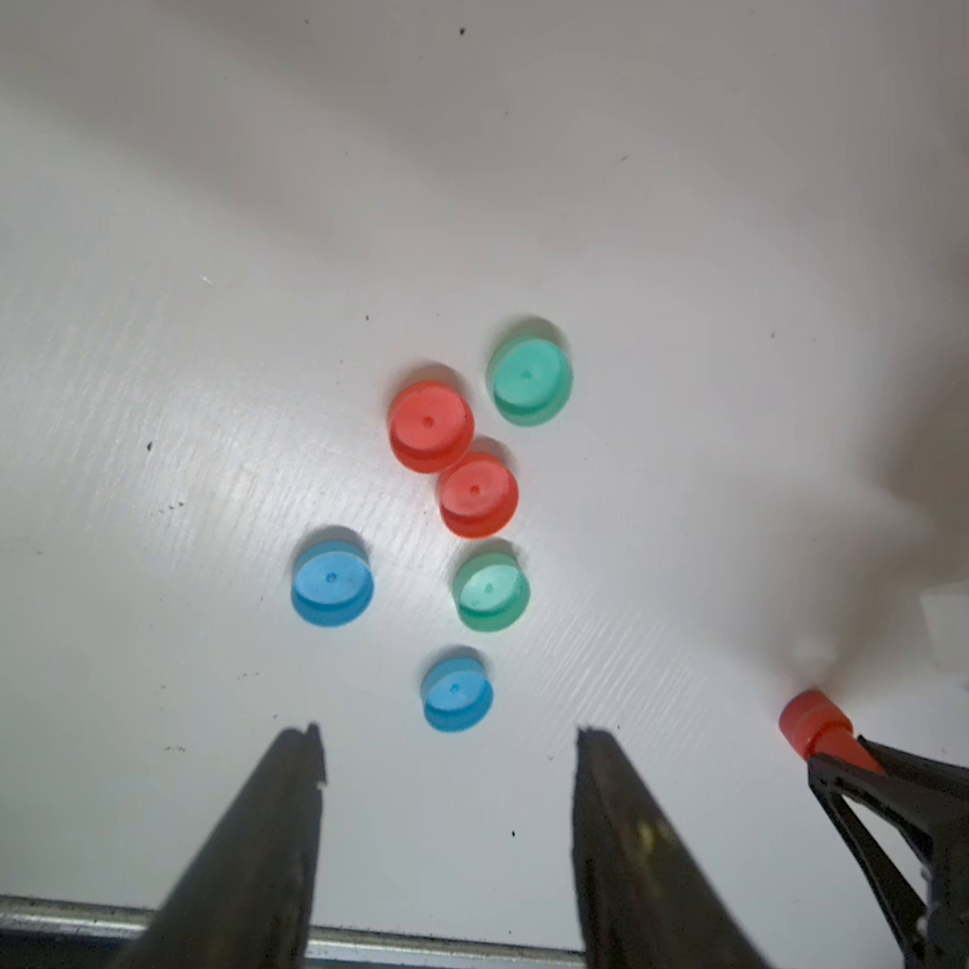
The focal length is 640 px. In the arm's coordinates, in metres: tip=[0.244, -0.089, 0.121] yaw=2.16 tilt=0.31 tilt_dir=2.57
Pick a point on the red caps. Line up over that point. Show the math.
Red caps: at (431, 422)
Going straight down, the gripper lands at: (342, 454)
Gap right in the image: about 0.027 m
Gap up in the image: about 0.008 m
Image right, in the arm's axes = (cos(yaw), sin(yaw)) = (cos(2.16), sin(2.16)) = (-0.556, 0.831)
Image up, in the arm's axes = (-sin(yaw), cos(yaw)) = (-0.831, -0.556)
Move = gap right * image right + gap up * image up = 0.027 * (-0.556, 0.831) + 0.008 * (-0.831, -0.556) = (-0.022, 0.018) m
New position = tip + move = (0.244, -0.089) + (-0.022, 0.018) = (0.222, -0.071) m
Distance to move = sqrt((-0.022)^2 + 0.018^2) = 0.028 m
Lined up to begin with (within 0.02 m)? 0.028 >= 0.02, so no
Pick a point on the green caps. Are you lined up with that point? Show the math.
Green caps: at (529, 380)
Going straight down, the gripper lands at: (342, 454)
Gap right in the image: about 0.059 m
Gap up in the image: about 0.018 m
Image right, in the arm's axes = (cos(yaw), sin(yaw)) = (cos(2.16), sin(2.16)) = (-0.556, 0.831)
Image up, in the arm's axes = (-sin(yaw), cos(yaw)) = (-0.831, -0.556)
Move = gap right * image right + gap up * image up = 0.059 * (-0.556, 0.831) + 0.018 * (-0.831, -0.556) = (-0.048, 0.039) m
New position = tip + move = (0.244, -0.089) + (-0.048, 0.039) = (0.196, -0.050) m
Distance to move = sqrt((-0.048)^2 + 0.039^2) = 0.062 m
Lined up (within 0.02 m)? 0.062 >= 0.02, so no
